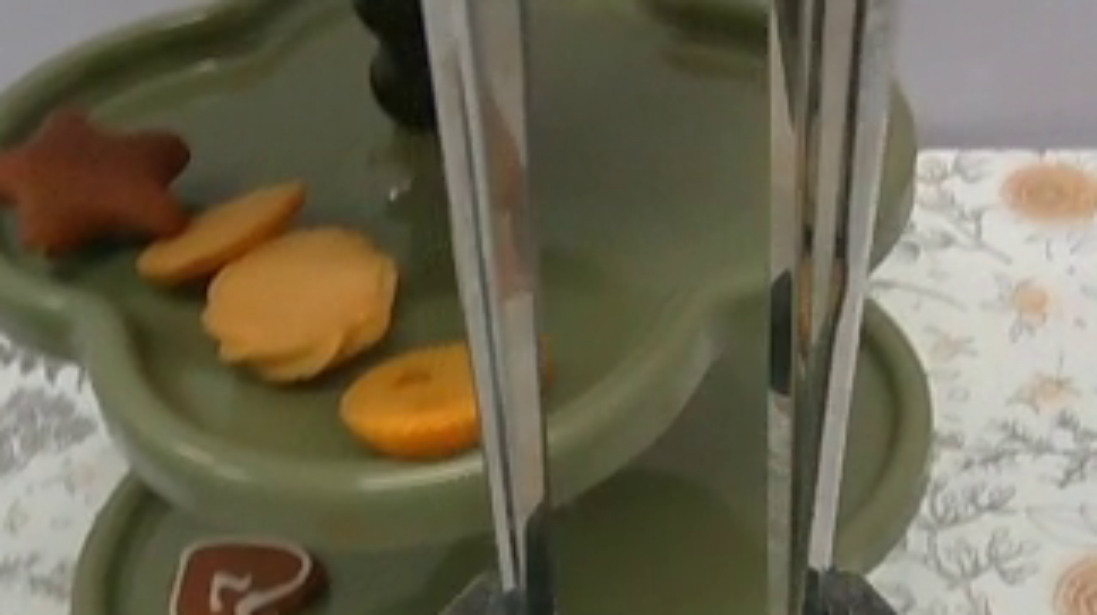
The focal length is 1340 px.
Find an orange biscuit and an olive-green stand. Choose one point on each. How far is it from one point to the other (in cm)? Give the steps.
Orange biscuit: at (225, 232), depth ≈ 30.4 cm
Olive-green stand: at (657, 378), depth ≈ 27.6 cm
Offset in the image plane ≈ 10.5 cm
Depth offset = 30.4 − 27.6 = 2.8 cm
Straight-line distance = √(offset in the image plane² + depth offset²) = √(10.5² + 2.8²) = 10.9 cm
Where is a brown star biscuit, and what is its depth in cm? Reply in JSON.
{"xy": [83, 185], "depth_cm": 31.7}
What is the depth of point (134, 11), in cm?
56.3
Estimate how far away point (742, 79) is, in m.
0.376
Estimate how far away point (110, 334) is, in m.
0.288
